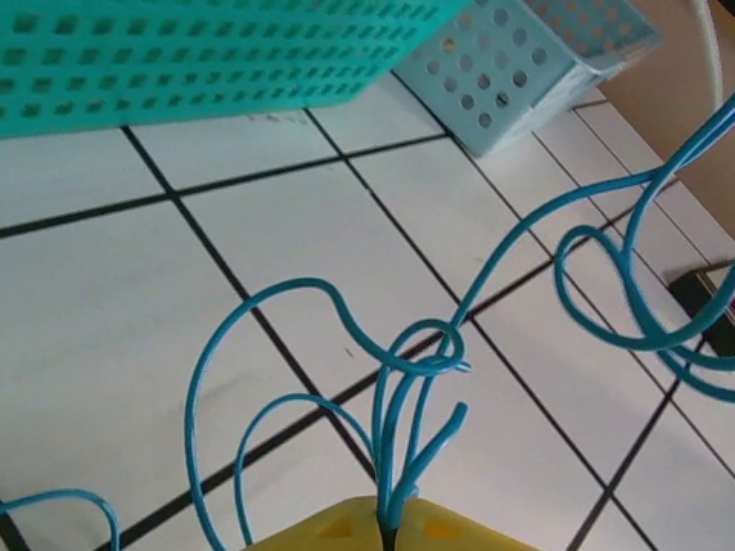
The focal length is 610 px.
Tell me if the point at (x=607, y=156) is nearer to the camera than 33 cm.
No.

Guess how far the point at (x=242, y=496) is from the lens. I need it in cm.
17.7 cm.

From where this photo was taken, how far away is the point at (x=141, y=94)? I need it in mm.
216 mm.

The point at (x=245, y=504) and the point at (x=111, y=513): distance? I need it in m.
0.038 m.

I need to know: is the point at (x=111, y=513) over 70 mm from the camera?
Yes.

